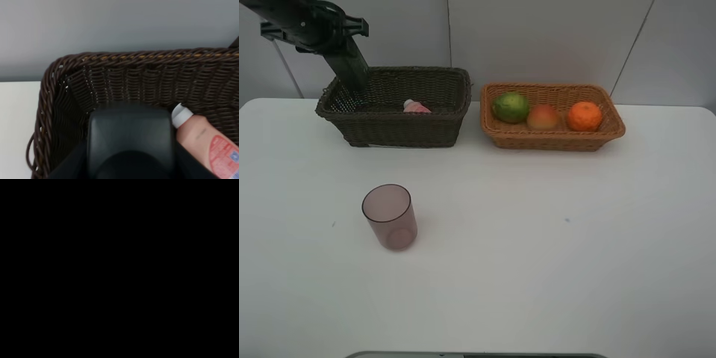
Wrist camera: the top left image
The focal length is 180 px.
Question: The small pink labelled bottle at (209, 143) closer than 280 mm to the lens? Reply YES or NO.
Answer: YES

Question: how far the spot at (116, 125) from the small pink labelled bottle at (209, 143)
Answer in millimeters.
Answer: 181 mm

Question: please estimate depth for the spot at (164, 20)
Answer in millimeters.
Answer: 240 mm

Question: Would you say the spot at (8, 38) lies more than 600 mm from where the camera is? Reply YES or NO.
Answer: NO

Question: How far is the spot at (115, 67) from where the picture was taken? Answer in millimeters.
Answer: 213 mm

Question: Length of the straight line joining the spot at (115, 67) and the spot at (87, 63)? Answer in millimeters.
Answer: 32 mm

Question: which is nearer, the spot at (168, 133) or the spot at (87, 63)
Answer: The spot at (168, 133)

